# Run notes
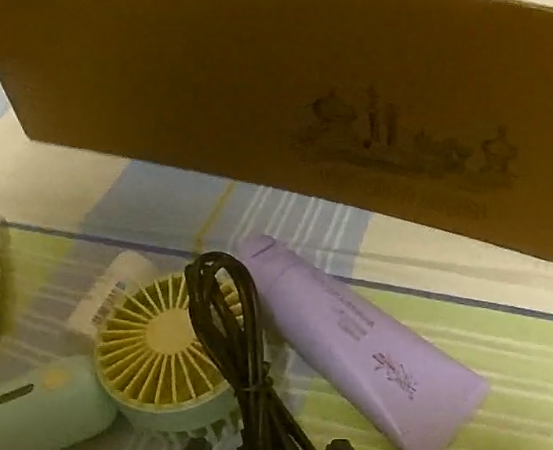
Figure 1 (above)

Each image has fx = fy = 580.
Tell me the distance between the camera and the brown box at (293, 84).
Roughly 245 mm
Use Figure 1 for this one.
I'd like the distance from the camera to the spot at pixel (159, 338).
Roughly 205 mm
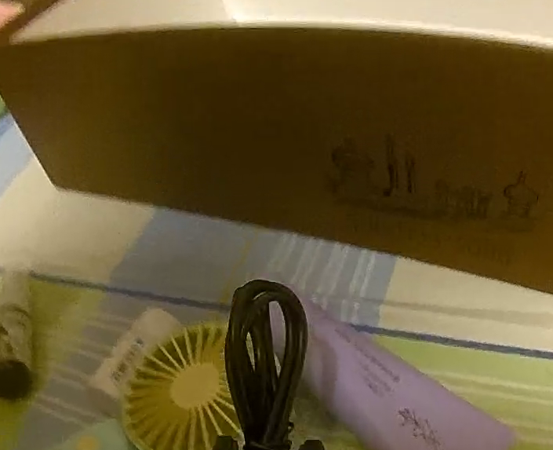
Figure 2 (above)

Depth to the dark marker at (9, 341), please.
Roughly 265 mm
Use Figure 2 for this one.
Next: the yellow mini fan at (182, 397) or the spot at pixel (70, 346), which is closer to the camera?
The yellow mini fan at (182, 397)
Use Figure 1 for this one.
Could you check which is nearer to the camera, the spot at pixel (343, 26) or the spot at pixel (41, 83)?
The spot at pixel (343, 26)
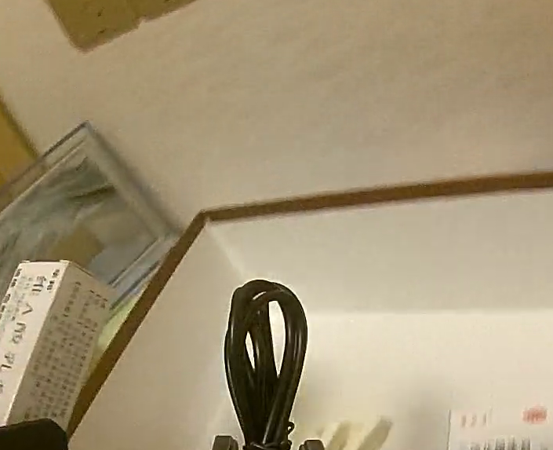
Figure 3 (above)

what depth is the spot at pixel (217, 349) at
Roughly 449 mm
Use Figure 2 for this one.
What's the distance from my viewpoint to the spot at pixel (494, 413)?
Roughly 210 mm
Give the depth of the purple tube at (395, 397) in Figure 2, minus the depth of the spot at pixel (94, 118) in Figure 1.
-119 mm
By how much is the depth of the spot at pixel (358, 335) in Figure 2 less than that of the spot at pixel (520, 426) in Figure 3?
53 mm
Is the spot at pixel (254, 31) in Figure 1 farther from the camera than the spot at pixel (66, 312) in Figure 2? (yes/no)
No
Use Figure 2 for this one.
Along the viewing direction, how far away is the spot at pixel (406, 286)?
Roughly 263 mm
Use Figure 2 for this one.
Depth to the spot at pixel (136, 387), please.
Roughly 218 mm
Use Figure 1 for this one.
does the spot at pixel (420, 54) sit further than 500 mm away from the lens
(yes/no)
No
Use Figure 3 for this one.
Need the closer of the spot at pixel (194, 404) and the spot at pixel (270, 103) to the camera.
The spot at pixel (194, 404)
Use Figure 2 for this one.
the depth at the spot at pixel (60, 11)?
Roughly 360 mm
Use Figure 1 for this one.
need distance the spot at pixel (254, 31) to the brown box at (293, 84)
Roughly 28 mm
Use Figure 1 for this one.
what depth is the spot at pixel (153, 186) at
Roughly 319 mm
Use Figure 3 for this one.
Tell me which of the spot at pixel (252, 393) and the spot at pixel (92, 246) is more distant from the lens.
The spot at pixel (92, 246)
